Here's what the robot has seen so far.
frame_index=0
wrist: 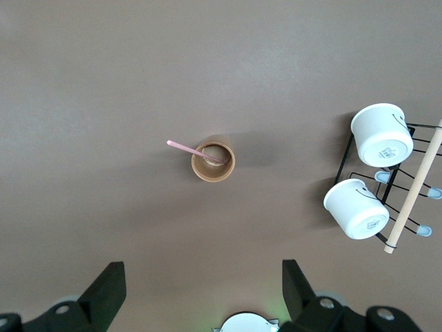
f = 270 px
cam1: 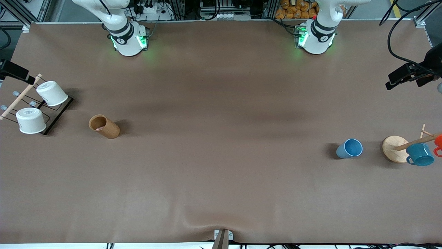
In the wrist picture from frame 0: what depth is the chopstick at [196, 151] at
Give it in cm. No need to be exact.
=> 51 centimetres
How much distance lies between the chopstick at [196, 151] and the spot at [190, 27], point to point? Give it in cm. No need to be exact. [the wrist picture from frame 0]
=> 27 centimetres
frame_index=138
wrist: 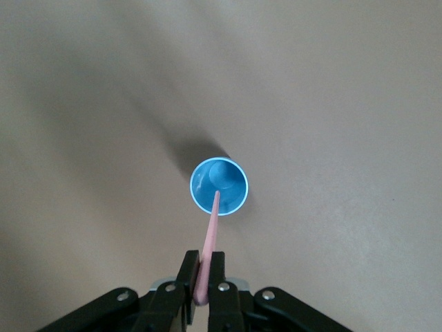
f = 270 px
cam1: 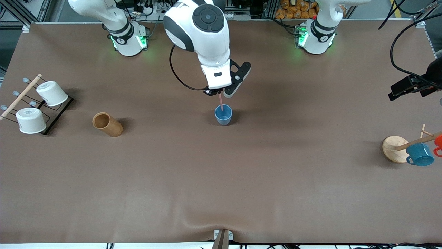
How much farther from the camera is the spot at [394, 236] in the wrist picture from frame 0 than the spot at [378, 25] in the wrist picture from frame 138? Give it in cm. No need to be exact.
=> 7 centimetres
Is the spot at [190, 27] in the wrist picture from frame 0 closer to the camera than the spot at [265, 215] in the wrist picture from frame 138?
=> no
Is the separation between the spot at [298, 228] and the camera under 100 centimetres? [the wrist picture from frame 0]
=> yes
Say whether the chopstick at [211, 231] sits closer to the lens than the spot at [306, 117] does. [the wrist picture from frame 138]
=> yes
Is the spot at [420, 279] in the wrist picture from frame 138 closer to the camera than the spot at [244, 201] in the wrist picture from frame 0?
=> yes
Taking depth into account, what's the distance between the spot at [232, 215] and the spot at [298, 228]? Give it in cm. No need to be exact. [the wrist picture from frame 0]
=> 17 centimetres
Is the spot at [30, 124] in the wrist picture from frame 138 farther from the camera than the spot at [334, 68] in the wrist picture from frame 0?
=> no
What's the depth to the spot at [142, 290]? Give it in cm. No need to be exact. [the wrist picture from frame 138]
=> 49 centimetres
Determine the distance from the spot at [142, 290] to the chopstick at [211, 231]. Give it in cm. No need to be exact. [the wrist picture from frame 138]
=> 37 centimetres
